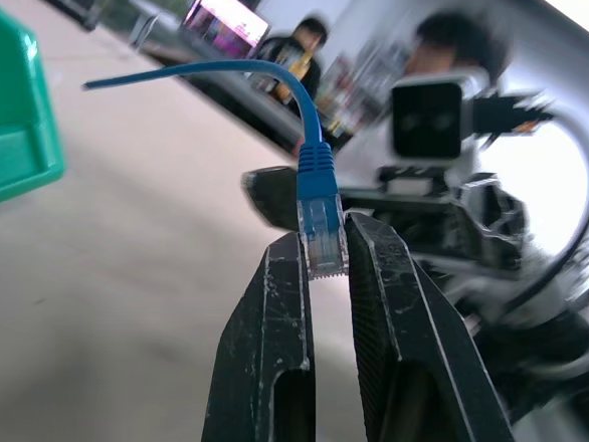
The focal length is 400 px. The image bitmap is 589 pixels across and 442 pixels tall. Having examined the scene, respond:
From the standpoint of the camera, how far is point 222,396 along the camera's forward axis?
0.188 ft

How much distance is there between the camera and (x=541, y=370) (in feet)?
1.02

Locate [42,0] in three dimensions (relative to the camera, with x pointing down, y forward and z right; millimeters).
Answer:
(-258, 451, -294)

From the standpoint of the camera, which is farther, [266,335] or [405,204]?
[405,204]

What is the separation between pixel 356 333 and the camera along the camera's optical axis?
7.5 centimetres

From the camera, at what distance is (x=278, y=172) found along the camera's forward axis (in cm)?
16.5

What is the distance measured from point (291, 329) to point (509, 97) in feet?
0.58

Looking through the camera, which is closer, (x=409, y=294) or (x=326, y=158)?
(x=409, y=294)

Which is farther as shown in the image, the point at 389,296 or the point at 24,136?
the point at 24,136

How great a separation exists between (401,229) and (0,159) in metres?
0.16

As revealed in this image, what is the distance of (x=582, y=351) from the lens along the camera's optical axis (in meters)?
0.31

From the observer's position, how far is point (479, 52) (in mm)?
886

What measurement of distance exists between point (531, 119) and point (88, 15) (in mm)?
519

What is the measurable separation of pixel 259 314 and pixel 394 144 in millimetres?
158

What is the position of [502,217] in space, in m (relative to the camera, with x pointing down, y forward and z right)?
(-0.002, 0.192, 0.100)

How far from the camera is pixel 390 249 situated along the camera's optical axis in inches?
3.11

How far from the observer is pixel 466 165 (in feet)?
0.61

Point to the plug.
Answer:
(323, 239)
